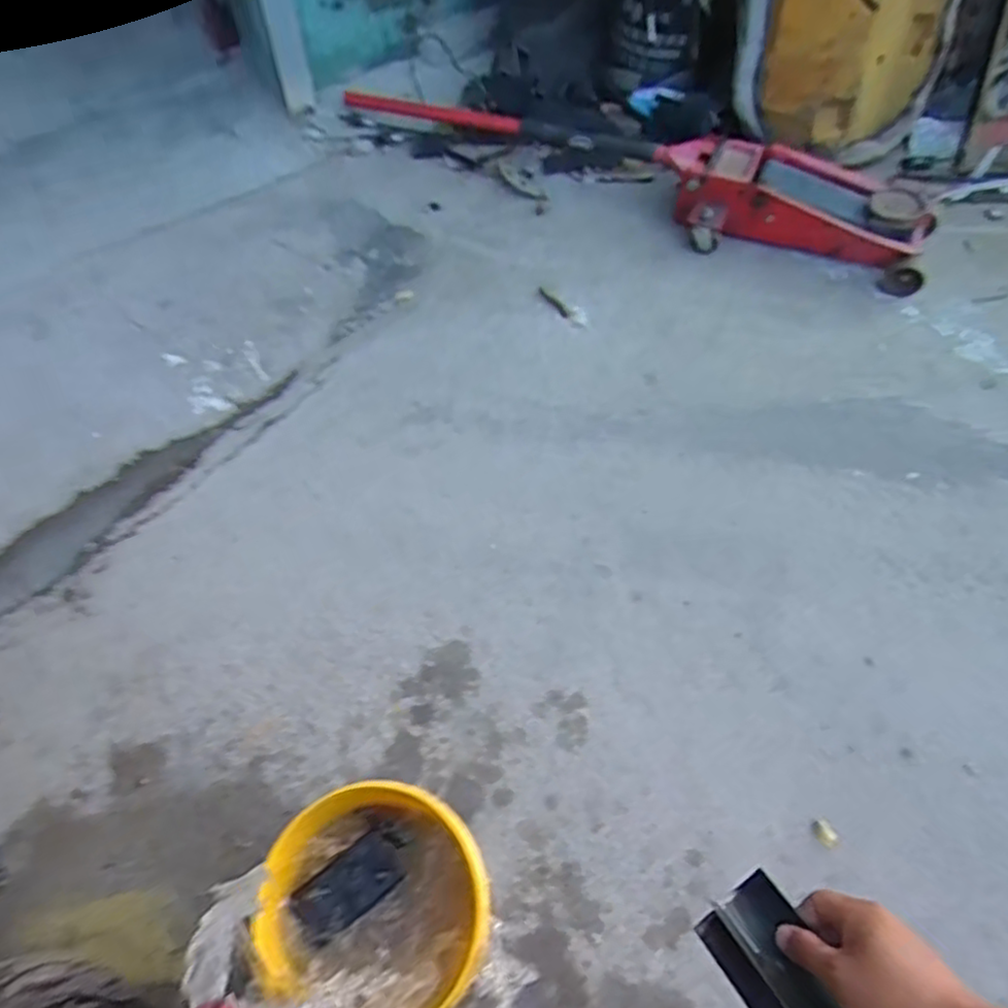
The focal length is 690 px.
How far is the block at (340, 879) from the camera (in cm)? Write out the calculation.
Endpoints: (299, 926), (403, 843)
Actual span ≈ 16.2 cm
Apparent span = √((403 - 299)² + (926 - 843)²) = 133 px
Distance = focal length · actual span / apparent span = 690 · 16.2 / 133 = 84.0 cm
